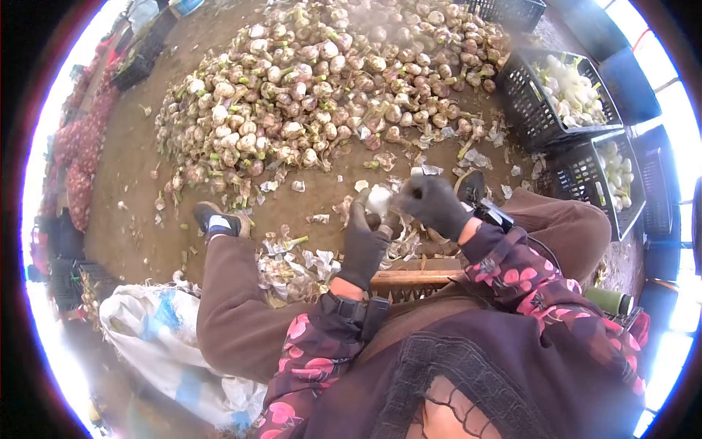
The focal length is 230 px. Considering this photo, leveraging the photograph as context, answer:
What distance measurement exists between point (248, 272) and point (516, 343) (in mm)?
548

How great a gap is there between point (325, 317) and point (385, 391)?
0.511 feet

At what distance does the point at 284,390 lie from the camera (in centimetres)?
24.0

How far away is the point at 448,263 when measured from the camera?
0.603m

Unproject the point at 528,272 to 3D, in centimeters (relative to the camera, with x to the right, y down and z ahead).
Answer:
(24.2, 6.9, 26.8)

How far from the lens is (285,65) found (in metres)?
0.529

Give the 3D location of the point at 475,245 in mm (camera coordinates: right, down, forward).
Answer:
(165, 29, 316)

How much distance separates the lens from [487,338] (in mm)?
166

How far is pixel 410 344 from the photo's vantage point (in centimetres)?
20.6

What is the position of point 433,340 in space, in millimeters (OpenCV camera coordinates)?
(67, 114, 199)

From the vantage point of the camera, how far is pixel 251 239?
630 millimetres

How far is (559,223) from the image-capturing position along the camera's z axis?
1.033 ft

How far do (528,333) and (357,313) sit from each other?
24.1 cm

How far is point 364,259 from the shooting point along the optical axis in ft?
1.069

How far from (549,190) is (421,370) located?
0.803m

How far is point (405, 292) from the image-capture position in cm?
47.2

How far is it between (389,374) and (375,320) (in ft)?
0.460
